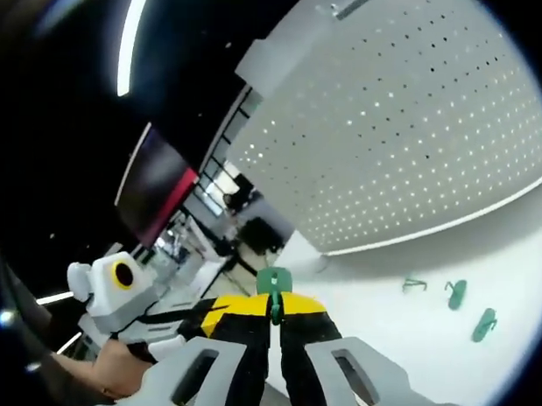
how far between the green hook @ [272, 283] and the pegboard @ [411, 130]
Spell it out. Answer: Twenty-six centimetres.
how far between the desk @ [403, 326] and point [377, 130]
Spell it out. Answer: Twenty-nine centimetres.
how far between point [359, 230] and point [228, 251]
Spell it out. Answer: Seventy-two centimetres.
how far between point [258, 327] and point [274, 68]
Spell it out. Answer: Three hundred seven centimetres.
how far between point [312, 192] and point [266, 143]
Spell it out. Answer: Thirteen centimetres.
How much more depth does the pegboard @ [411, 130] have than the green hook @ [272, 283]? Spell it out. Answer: Seven centimetres.
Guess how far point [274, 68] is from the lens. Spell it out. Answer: Two hundred twenty-nine centimetres.
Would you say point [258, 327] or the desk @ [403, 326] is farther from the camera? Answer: The desk @ [403, 326].
